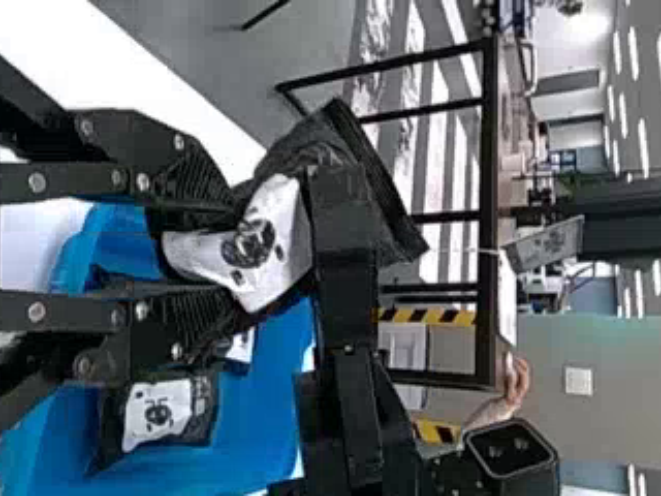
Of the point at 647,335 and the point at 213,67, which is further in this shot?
the point at 647,335

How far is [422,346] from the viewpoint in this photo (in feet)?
7.995

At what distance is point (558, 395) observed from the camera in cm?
200.0

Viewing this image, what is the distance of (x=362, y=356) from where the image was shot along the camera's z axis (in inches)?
8.07

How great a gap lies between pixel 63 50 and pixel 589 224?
167.4 cm

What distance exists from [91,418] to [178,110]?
319 mm

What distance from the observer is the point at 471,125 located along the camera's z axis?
233.16 inches

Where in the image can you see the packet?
(265, 242)

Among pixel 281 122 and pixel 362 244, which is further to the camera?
pixel 281 122

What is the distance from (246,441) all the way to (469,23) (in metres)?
6.949

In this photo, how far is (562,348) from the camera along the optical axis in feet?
6.741

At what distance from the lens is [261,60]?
1.929 m

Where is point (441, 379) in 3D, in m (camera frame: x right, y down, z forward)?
(0.317, 0.376, 1.256)

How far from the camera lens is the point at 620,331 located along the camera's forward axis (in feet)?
6.387

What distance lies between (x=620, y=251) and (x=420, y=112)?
3.212 ft

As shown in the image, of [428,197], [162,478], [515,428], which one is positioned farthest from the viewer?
[428,197]

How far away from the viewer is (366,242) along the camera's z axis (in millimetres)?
183

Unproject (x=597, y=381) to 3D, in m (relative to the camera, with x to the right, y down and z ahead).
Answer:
(1.227, 0.614, 1.933)
